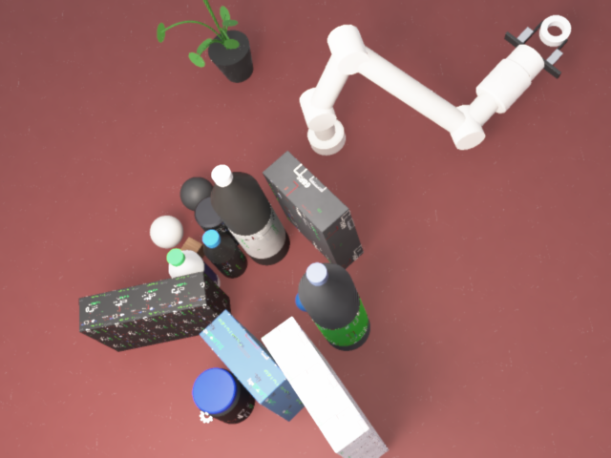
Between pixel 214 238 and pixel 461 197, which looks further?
pixel 461 197

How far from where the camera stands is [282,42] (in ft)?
5.161

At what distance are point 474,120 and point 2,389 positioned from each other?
3.480 ft

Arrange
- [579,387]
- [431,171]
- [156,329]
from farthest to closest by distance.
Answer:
1. [431,171]
2. [156,329]
3. [579,387]

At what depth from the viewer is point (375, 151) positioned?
1.415 m

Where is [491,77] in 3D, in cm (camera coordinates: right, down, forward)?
(34.8, -28.4, 129.1)

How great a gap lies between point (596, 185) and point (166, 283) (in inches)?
32.08

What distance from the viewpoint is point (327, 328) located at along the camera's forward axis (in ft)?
3.689

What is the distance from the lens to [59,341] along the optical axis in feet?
4.557

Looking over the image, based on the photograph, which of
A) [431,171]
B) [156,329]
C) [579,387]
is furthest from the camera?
[431,171]

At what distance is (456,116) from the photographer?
1.275m

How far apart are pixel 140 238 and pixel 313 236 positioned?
0.405 meters

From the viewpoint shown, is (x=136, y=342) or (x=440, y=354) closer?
(x=440, y=354)

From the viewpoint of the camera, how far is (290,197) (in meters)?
1.176

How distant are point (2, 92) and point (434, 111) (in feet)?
3.520

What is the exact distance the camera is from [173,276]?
1.261 metres

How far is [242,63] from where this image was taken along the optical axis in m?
1.484

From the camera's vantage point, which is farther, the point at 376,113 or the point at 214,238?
the point at 376,113

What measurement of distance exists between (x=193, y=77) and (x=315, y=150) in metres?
0.369

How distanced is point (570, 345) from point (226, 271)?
0.637 m

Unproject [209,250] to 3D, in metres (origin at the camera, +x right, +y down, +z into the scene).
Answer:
(-0.176, 0.039, 1.266)

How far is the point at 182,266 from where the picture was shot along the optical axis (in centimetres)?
123.9

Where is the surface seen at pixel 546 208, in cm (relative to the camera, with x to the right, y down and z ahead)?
(45.3, -3.9, 129.5)
